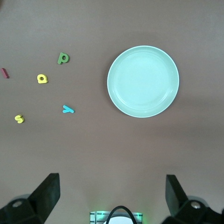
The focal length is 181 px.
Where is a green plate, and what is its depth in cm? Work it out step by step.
Pixel: (143, 80)
Edges: (107, 81), (179, 81)
Apparent size = 179 − 107 = 72 px
Real size ≈ 19.9 cm
Depth = focal length × real size / apparent size = 181 × 19.9 / 72 = 50.0 cm
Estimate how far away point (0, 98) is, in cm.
52.6
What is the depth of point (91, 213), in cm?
67.1
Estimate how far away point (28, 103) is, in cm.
53.2
